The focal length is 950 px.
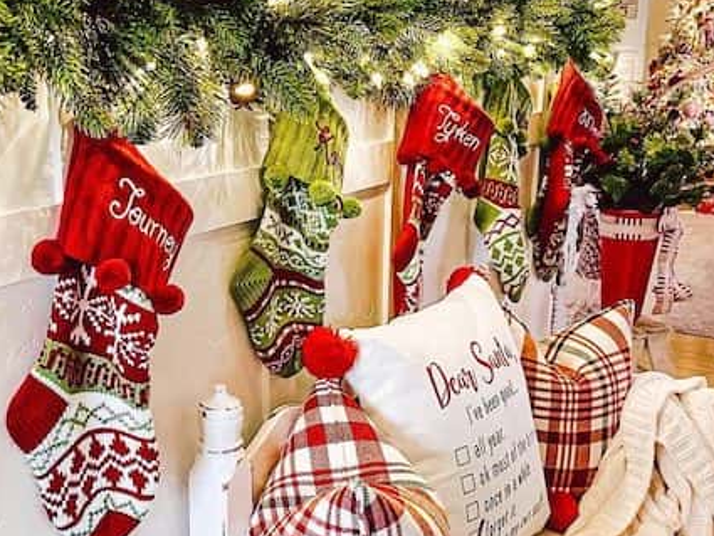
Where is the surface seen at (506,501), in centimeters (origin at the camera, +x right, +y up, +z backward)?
(23, -37, -150)

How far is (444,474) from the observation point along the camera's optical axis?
1.38 m

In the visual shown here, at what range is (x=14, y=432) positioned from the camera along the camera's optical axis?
0.98 meters

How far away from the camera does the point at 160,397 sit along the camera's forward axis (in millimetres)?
1210

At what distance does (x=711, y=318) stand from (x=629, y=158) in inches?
95.9

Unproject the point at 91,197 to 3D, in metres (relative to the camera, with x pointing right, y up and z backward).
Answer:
(-0.28, 0.07, -0.97)

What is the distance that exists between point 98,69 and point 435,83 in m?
0.86

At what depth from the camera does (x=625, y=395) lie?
183cm

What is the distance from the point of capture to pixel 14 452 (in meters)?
1.01

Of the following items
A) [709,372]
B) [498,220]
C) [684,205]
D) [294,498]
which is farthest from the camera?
[709,372]

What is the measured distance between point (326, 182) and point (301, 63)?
22cm

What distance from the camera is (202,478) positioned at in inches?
48.2

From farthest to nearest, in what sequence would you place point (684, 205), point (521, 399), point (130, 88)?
point (684, 205), point (521, 399), point (130, 88)

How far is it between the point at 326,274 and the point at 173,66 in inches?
25.9

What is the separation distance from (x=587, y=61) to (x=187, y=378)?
1402 millimetres

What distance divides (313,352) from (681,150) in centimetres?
187

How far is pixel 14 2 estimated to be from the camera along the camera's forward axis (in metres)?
0.81

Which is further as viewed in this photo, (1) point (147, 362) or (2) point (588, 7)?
(2) point (588, 7)

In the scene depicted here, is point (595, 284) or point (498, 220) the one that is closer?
point (498, 220)

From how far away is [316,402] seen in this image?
1291 mm

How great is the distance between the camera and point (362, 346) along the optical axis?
4.43ft

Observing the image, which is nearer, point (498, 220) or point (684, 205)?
point (498, 220)

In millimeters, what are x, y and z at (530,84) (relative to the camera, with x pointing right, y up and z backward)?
(408, 434, -2292)
